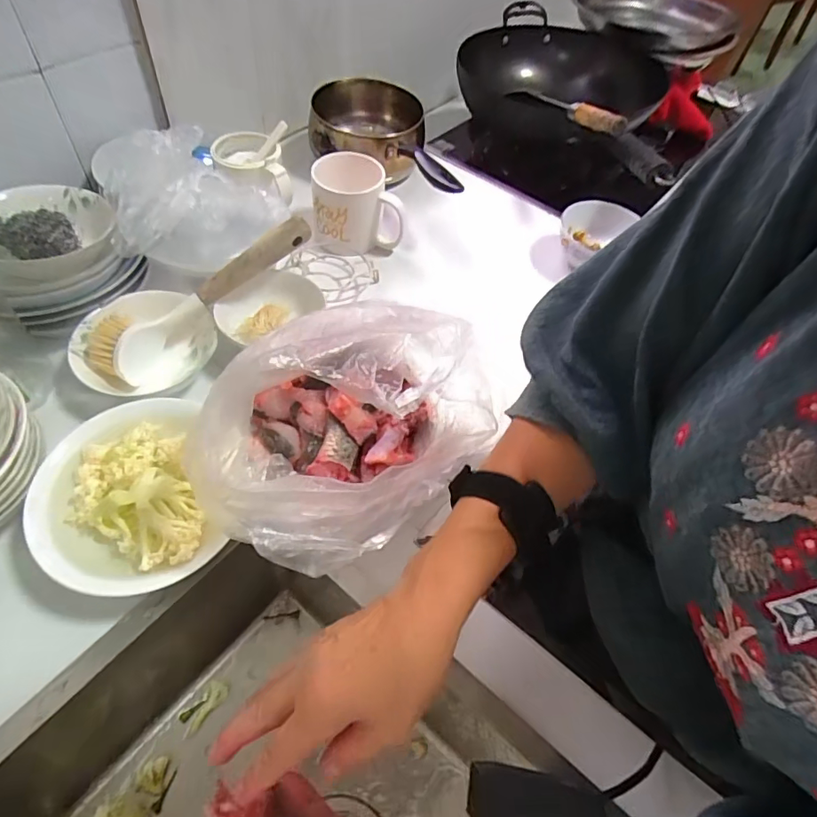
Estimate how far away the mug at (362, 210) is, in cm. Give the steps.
Edges: (354, 152), (354, 255)
Real size: about 13.3 cm
Size in pixels = 255 - 152 = 103 px
Focal length: about 510 px
Depth = focal length * real size / size in pixels = 510 * 13.3 / 103 = 65.9 cm
